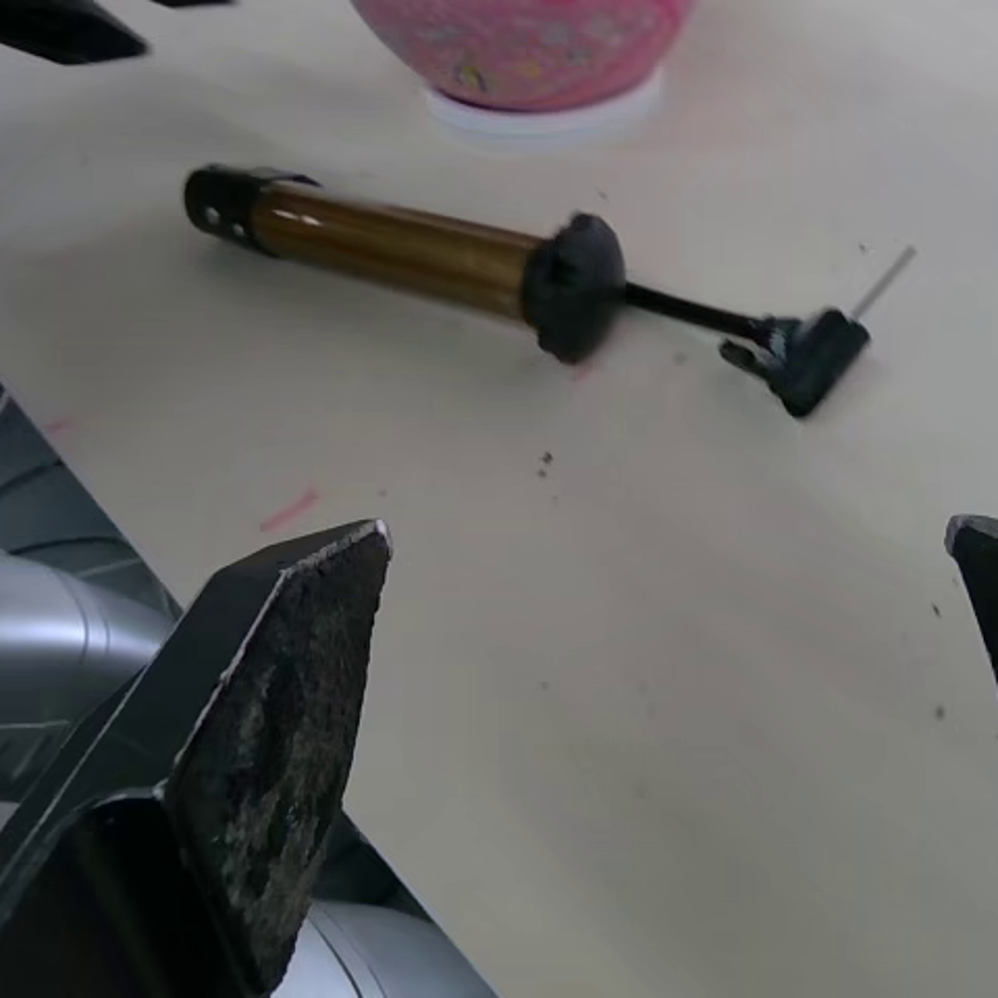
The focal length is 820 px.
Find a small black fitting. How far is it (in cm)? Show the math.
Location: (221, 196)
Opposite edges: (230, 242), (256, 170)
Apparent span = sqrt((256 - 230)^2 + (242 - 170)^2) = 77 px
Actual span: about 3.0 cm
Distance = focal length * actual span / apparent span = 820 * 3.0 / 77 = 31.9 cm
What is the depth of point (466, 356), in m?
0.270
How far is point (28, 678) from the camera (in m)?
0.392
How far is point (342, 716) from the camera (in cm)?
8.4
